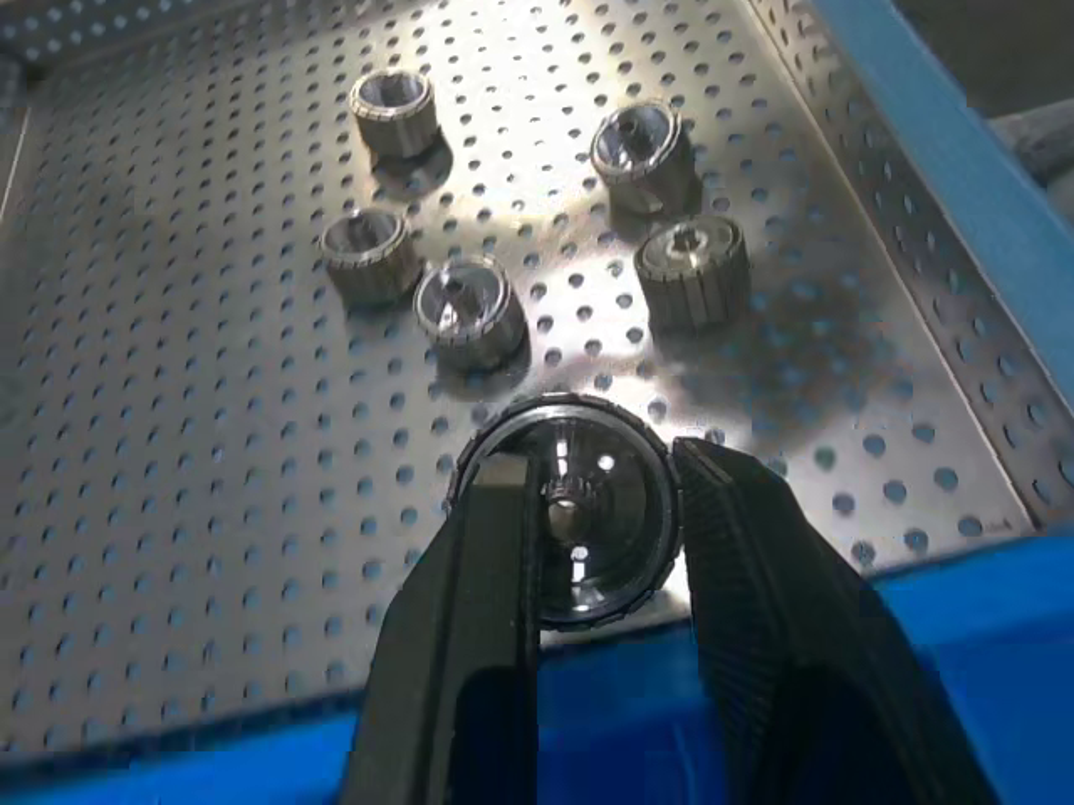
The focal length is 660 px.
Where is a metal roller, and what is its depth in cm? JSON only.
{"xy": [692, 267], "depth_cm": 21.9}
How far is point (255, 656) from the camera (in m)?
0.217
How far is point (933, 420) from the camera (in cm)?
20.1
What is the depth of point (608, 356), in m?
0.237
